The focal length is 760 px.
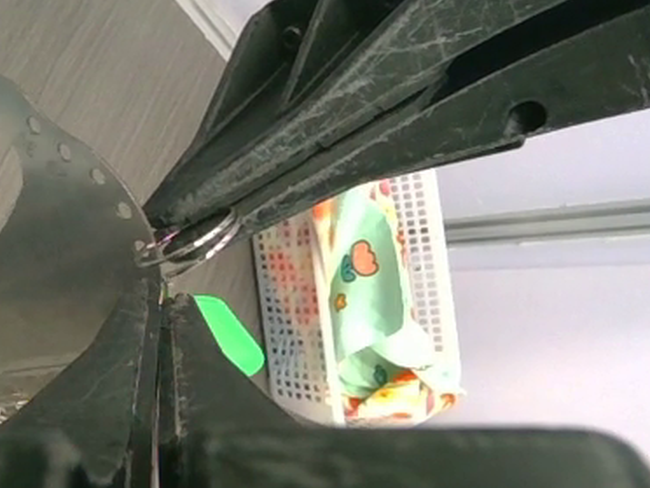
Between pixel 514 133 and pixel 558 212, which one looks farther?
pixel 558 212

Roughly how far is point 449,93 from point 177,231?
2.51 inches

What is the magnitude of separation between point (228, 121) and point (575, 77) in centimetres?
7.5

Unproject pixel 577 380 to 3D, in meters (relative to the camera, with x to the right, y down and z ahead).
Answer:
(0.264, 0.146, 0.887)

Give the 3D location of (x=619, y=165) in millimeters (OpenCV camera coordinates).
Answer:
(315, -88, 904)

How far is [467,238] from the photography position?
1.055 m

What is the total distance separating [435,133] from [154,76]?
21.95 inches

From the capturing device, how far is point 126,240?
0.511 feet

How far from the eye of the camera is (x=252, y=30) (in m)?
0.194

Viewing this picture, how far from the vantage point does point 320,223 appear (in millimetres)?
668

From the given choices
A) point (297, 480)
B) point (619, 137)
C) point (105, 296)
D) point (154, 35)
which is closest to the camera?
point (297, 480)

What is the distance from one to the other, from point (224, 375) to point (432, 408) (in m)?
0.725

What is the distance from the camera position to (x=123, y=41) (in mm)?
648

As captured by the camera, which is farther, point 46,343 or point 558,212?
point 558,212

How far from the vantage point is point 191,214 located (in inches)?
6.15

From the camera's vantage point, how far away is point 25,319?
0.533ft

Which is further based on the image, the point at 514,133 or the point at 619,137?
the point at 619,137

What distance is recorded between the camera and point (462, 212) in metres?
1.048

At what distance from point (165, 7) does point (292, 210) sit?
1.943ft

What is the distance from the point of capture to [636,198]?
3.089ft

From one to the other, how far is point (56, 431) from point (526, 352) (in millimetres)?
901

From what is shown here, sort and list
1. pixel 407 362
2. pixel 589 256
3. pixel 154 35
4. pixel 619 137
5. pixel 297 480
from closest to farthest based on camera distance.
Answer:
pixel 297 480
pixel 154 35
pixel 407 362
pixel 619 137
pixel 589 256

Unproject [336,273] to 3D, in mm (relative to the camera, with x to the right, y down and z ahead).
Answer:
(7, 26, 697)
